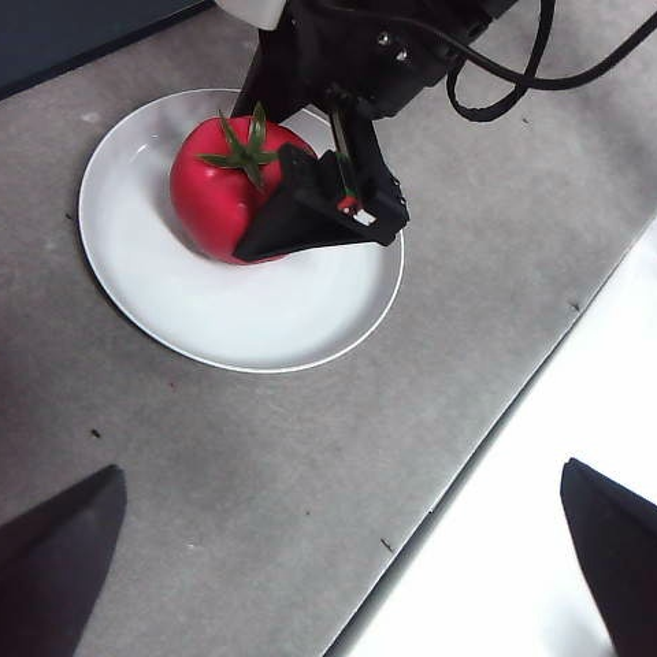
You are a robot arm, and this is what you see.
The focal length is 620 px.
Would the gripper still be short of the plate @ column 212, row 320 after advancing 20 inches in the direction it points? -> Nope
hmm, the plate @ column 212, row 320... left of my hand or right? -> left
